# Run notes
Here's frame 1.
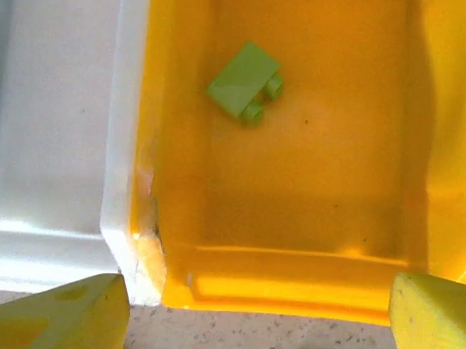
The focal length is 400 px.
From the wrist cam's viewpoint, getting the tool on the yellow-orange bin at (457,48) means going up.
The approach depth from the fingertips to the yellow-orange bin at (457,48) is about 7.9 centimeters.
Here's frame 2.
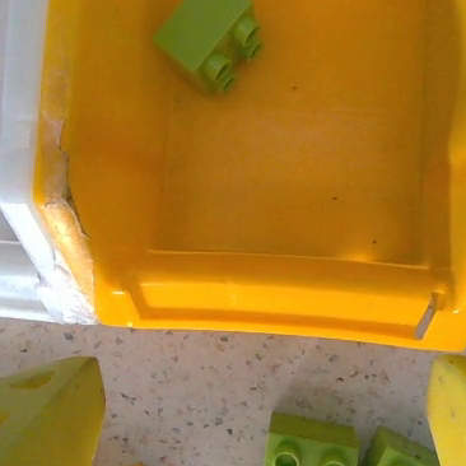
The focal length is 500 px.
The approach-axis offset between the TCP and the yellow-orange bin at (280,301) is 5.5 centimeters.
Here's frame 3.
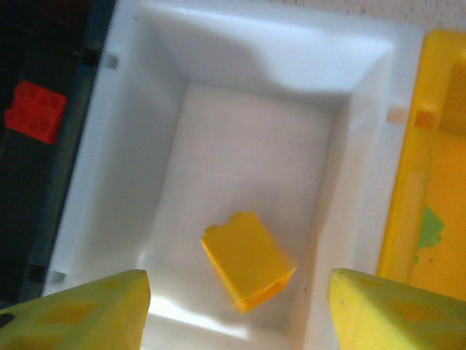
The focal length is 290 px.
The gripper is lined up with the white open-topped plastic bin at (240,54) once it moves 0.1 centimeters right and 6.5 centimeters up.
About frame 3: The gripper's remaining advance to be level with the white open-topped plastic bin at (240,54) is 8.2 centimeters.
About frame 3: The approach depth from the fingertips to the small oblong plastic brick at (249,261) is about 4.2 centimeters.
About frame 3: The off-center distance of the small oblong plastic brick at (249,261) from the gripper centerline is 0.6 centimeters right.
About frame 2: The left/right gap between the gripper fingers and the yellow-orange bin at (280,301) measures 0.6 centimeters right.
